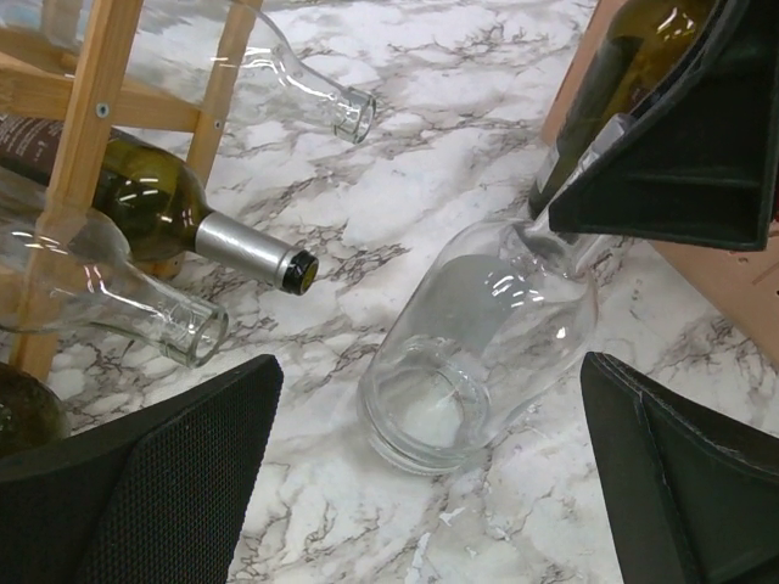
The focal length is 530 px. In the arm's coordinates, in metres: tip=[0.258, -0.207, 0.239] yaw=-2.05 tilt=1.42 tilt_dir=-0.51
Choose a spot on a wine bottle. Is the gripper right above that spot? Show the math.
Wine bottle: at (151, 197)
Spot straight below the gripper: (372, 505)
Error right in the image ≈ -0.148 m
Error up in the image ≈ 0.150 m
Image right, in the arm's axes = (cos(yaw), sin(yaw)) = (cos(-2.05), sin(-2.05)) = (-0.461, -0.887)
Image up, in the arm's axes = (-sin(yaw), cos(yaw)) = (0.887, -0.461)
Move = error right * image right + error up * image up = -0.148 * (-0.461, -0.887) + 0.150 * (0.887, -0.461) = (0.201, 0.062) m
New position = tip + move = (0.258, -0.207) + (0.201, 0.062) = (0.459, -0.145) m
Length of the move = sqrt(0.201^2 + 0.062^2) = 0.210 m
Lined up (within 0.02 m)? 0.210 >= 0.02, so no
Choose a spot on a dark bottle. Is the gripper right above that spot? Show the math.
Dark bottle: at (0, 416)
Spot straight below the gripper: (372, 505)
Error right in the image ≈ -0.177 m
Error up in the image ≈ 0.016 m
Image right, in the arm's axes = (cos(yaw), sin(yaw)) = (cos(-2.05), sin(-2.05)) = (-0.461, -0.887)
Image up, in the arm's axes = (-sin(yaw), cos(yaw)) = (0.887, -0.461)
Move = error right * image right + error up * image up = -0.177 * (-0.461, -0.887) + 0.016 * (0.887, -0.461) = (0.096, 0.150) m
New position = tip + move = (0.258, -0.207) + (0.096, 0.150) = (0.354, -0.057) m
Length of the move = sqrt(0.096^2 + 0.150^2) = 0.178 m
Lined up (within 0.02 m)? 0.178 >= 0.02, so no
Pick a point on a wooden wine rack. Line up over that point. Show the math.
Wooden wine rack: at (4, 72)
Spot straight below the gripper: (372, 505)
Error right in the image ≈ -0.176 m
Error up in the image ≈ 0.133 m
Image right, in the arm's axes = (cos(yaw), sin(yaw)) = (cos(-2.05), sin(-2.05)) = (-0.461, -0.887)
Image up, in the arm's axes = (-sin(yaw), cos(yaw)) = (0.887, -0.461)
Move = error right * image right + error up * image up = -0.176 * (-0.461, -0.887) + 0.133 * (0.887, -0.461) = (0.199, 0.095) m
New position = tip + move = (0.258, -0.207) + (0.199, 0.095) = (0.457, -0.112) m
Length of the move = sqrt(0.199^2 + 0.095^2) = 0.221 m
Already lined up (within 0.02 m)? 0.221 >= 0.02, so no
